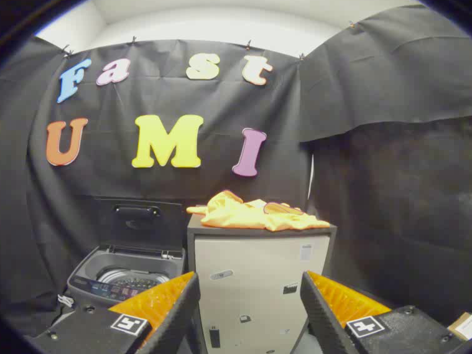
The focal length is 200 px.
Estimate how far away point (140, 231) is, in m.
0.684
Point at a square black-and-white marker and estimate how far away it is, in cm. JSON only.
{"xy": [364, 326], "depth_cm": 6.8}
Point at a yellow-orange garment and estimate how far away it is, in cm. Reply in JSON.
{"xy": [229, 212], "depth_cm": 46.3}
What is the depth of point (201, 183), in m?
1.032
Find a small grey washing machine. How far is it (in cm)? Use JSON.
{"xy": [138, 259], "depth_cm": 65.5}
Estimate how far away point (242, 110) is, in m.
1.008
